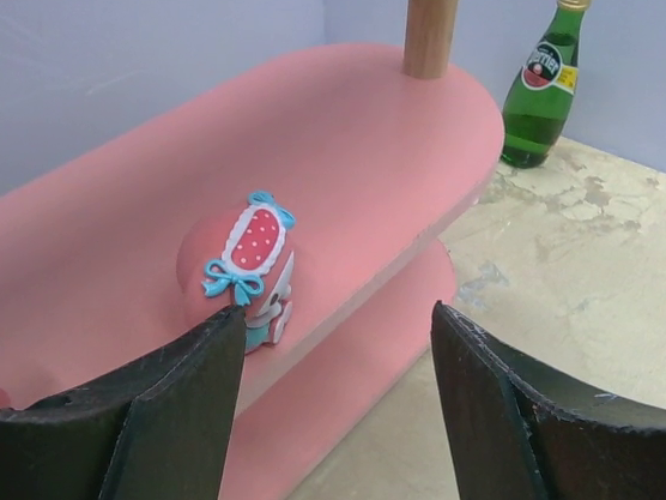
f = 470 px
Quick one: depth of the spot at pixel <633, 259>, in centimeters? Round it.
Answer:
The spot at pixel <633, 259> sits about 45 centimeters away.
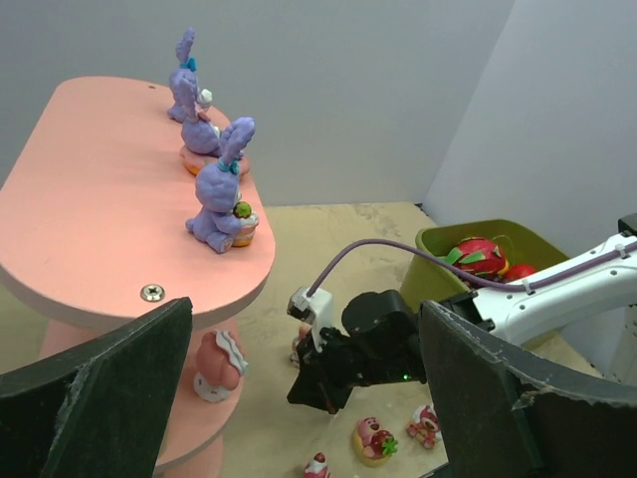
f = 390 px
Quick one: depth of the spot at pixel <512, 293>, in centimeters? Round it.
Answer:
The spot at pixel <512, 293> sits about 43 centimeters away.
